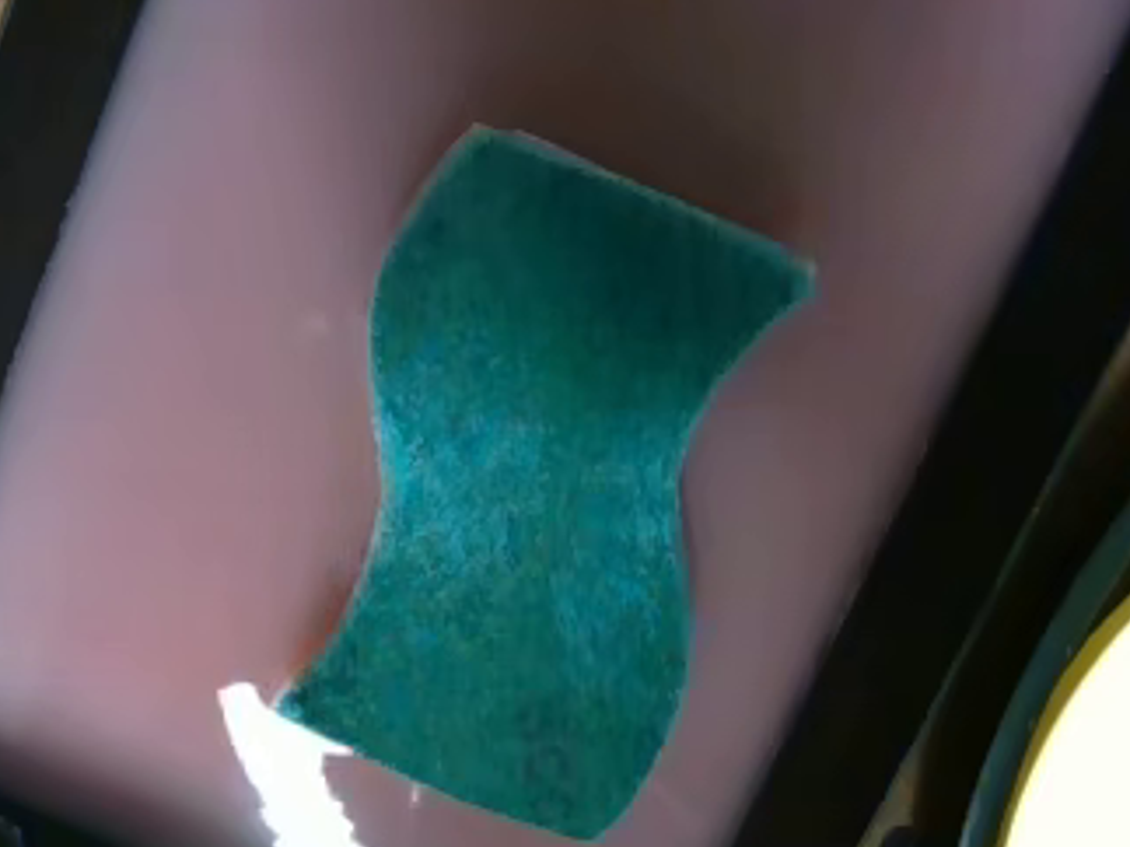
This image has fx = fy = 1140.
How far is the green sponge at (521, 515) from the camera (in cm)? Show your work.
Real size ≈ 11.4 cm
Edges: (434, 793), (628, 179)
Apparent size = √((628 - 434)² + (793 - 179)²) = 644 px
Distance from the camera = focal length × real size / apparent size = 1140 × 11.4 / 644 = 20.2 cm
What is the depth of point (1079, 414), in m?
0.187
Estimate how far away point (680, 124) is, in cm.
21.6
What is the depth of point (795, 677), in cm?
23.3
